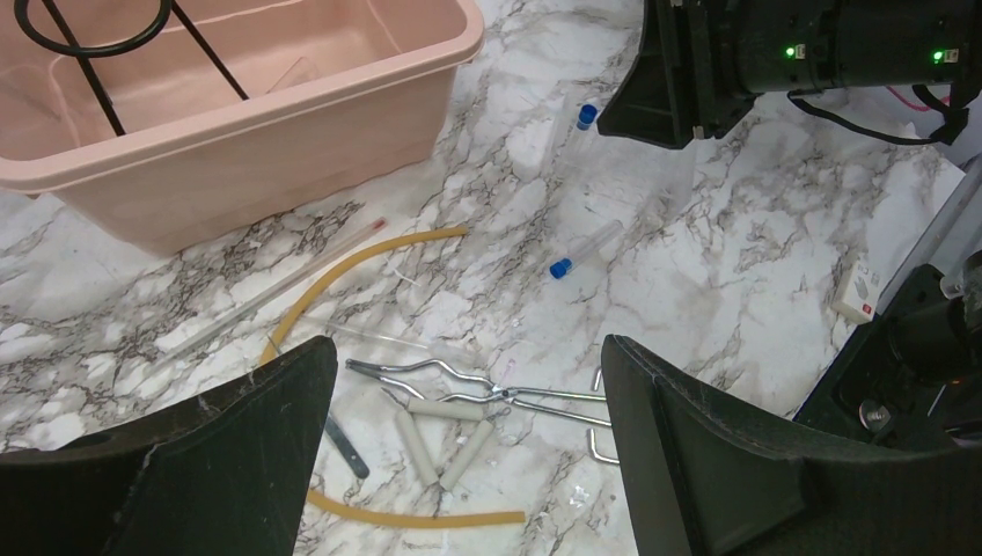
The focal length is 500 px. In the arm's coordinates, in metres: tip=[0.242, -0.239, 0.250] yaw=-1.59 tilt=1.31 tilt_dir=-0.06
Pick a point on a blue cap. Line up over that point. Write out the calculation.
Blue cap: at (561, 269)
Going straight down, the gripper lands at: (429, 448)
Offset right in the picture ≈ 0.102 m
Offset up in the picture ≈ 0.145 m
Picture right, in the arm's axes = (cos(yaw), sin(yaw)) = (cos(-1.59), sin(-1.59)) = (-0.019, -1.000)
Picture up, in the arm's axes = (-sin(yaw), cos(yaw)) = (1.000, -0.019)
Move = offset right × picture right + offset up × picture up = 0.102 × (-0.019, -1.000) + 0.145 × (1.000, -0.019) = (0.143, -0.105) m
New position = tip + move = (0.242, -0.239) + (0.143, -0.105) = (0.385, -0.344) m
Distance to move = √(0.143² + (-0.105)²) = 0.177 m
Lined up already (within 0.02 m)? 0.177 ≥ 0.02, so no
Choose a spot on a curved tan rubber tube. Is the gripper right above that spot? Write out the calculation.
Curved tan rubber tube: at (390, 520)
Going straight down, the gripper lands at: (429, 448)
Offset right in the picture ≈ -0.023 m
Offset up in the picture ≈ -0.047 m
Picture right, in the arm's axes = (cos(yaw), sin(yaw)) = (cos(-1.59), sin(-1.59)) = (-0.019, -1.000)
Picture up, in the arm's axes = (-sin(yaw), cos(yaw)) = (1.000, -0.019)
Move = offset right × picture right + offset up × picture up = -0.023 × (-0.019, -1.000) + (-0.047) × (1.000, -0.019) = (-0.047, 0.024) m
New position = tip + move = (0.242, -0.239) + (-0.047, 0.024) = (0.195, -0.215) m
Distance to move = √((-0.047)² + 0.024²) = 0.053 m
Lined up (within 0.02 m)? 0.053 ≥ 0.02, so no
